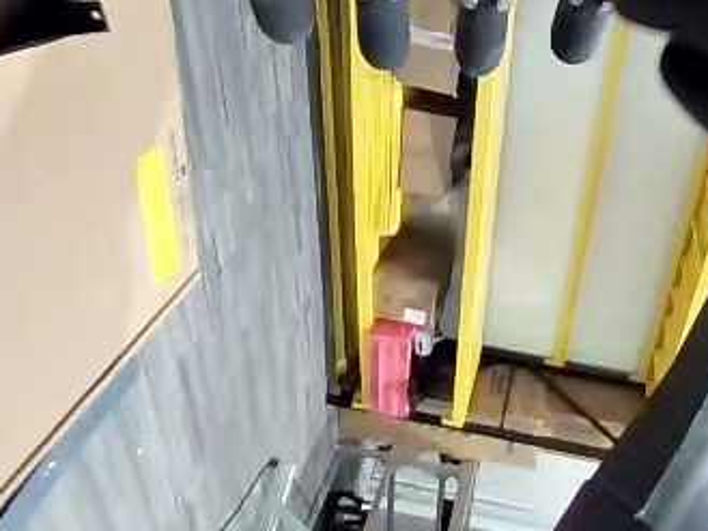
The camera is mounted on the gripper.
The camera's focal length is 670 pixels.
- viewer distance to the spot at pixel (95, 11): 14 inches
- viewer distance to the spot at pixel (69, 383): 17 inches
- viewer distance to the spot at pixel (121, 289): 19 inches
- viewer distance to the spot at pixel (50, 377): 17 inches
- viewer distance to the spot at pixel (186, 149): 20 inches
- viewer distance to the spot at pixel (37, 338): 16 inches
